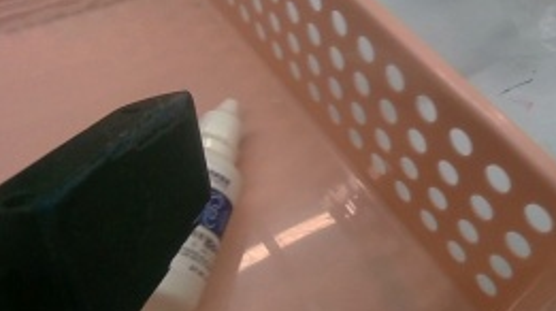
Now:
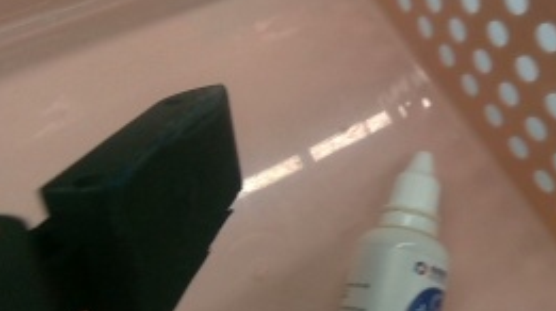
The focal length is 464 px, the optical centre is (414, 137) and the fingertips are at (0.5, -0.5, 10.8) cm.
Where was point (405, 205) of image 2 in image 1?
[209, 132]
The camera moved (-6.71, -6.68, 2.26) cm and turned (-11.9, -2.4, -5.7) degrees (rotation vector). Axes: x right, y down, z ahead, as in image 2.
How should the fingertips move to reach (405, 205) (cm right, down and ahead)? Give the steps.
Same point in image 1: (209, 132)
Lens distortion: small
Corrected for the turn = (209, 132) rotated by (11.9, 2.4, 5.7) degrees = (233, 15)
Disparity in y = 15 - 205 = -190 px
Pixels from centre = 15 - 137 = -122 px
Depth = (focal length * move down - pixels from centre * move ahead) / disparity = (464 * (-6.68) - (-122) * 2.26) / (-190) = (-3099.52 - (-275.72)) / (-190) = -2823.8 / (-190) = 14.9 cm
Right of the camera = (x - centre x) * depth / focal length = (405 - 414) * 14.9 / 464 = -0.3 cm
Down from the camera = (y - centre y) * depth / focal length = (205 - 137) * 14.9 / 464 = 2.2 cm
Offset = (right, down, depth) - fingertips = (-0.3, 2.2, 14.9) - (0.5, -0.5, 10.8) = (-0.8, 2.7, 4.1) cm
Between the fingers? no
